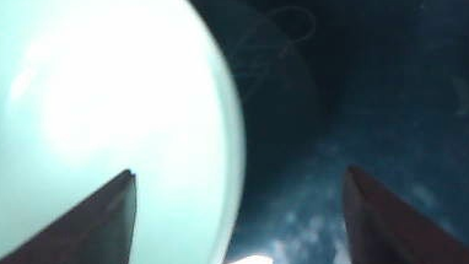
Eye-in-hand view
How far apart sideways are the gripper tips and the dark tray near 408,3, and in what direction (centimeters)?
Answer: right by 5.1 centimeters
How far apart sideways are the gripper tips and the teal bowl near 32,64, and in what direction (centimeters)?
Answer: left by 7.2 centimeters
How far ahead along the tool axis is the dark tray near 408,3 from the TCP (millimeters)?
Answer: about 59 millimeters
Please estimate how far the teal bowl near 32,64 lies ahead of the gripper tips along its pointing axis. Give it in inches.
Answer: about 2.9 inches
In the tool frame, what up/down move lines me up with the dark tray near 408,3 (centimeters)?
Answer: up by 2.5 centimeters
